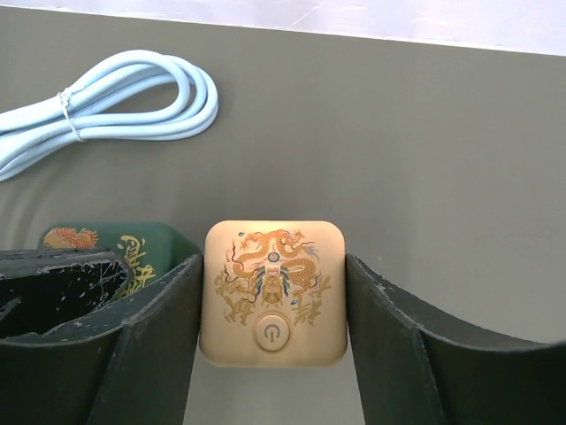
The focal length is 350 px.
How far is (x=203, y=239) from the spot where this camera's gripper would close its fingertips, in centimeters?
9.1

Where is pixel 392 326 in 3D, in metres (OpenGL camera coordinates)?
(0.027, -0.028, -0.087)

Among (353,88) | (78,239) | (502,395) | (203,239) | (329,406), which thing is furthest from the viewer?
(353,88)

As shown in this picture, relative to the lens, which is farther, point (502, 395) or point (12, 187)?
point (12, 187)

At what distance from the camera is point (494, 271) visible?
0.725 feet

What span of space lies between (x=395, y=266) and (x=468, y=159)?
0.306 feet

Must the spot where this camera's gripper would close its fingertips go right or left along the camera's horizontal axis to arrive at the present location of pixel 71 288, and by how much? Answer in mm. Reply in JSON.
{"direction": "left", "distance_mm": 64}

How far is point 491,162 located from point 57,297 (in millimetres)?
261

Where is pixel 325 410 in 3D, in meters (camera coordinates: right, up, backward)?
(0.025, -0.114, -0.201)

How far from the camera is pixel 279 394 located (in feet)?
0.67

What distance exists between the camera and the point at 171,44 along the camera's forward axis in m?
0.26

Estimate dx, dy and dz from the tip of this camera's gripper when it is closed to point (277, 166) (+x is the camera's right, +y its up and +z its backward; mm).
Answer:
(0, 54, -90)

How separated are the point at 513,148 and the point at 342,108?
0.405ft

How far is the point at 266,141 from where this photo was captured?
244mm

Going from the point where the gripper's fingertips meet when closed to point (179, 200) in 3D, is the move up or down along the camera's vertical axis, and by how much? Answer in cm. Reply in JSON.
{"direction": "up", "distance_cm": 3.0}

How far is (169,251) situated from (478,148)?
0.720 ft

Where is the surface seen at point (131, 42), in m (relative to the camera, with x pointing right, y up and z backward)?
(-0.117, 0.133, -0.264)

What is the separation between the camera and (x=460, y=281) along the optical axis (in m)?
0.22

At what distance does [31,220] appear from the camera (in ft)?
0.75

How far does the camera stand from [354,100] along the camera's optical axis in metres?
0.25

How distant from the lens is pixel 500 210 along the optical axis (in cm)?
23.1

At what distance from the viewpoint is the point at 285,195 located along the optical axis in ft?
0.77

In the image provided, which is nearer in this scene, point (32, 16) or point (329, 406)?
point (329, 406)

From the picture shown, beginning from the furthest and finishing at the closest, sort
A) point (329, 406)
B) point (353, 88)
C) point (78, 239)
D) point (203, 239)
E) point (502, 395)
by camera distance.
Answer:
1. point (353, 88)
2. point (203, 239)
3. point (329, 406)
4. point (78, 239)
5. point (502, 395)

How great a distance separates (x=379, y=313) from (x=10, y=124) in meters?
0.25

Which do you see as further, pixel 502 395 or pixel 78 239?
pixel 78 239

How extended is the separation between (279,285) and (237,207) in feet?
0.35
